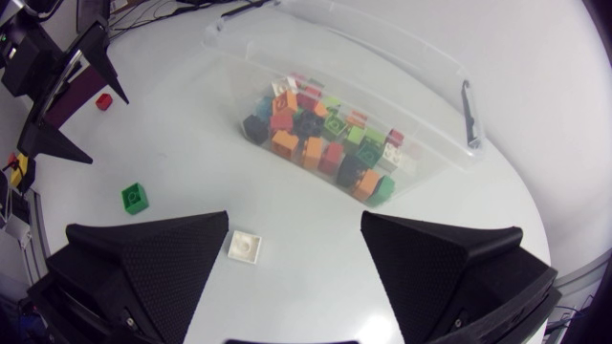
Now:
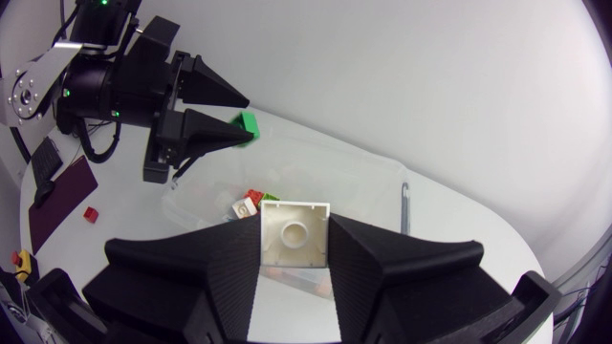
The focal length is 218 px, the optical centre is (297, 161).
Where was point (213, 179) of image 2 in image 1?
[260, 41]
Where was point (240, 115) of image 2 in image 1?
out of view
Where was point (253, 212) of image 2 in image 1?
[296, 90]
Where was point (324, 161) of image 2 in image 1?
[384, 45]
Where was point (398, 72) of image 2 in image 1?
[453, 5]
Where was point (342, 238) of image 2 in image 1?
on the gripper
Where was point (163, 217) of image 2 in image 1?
[186, 98]
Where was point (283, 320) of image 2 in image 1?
[310, 221]
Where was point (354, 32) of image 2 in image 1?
out of view
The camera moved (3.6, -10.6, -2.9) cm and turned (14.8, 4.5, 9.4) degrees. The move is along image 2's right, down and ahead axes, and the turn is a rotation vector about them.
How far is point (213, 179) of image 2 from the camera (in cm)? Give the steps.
Match in image 1: (260, 41)
Lens distortion: too large to triangulate
Estimated depth: about 31.0 cm
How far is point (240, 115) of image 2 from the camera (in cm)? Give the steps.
Match in image 1: out of view, so can't triangulate
Estimated depth: about 23.2 cm
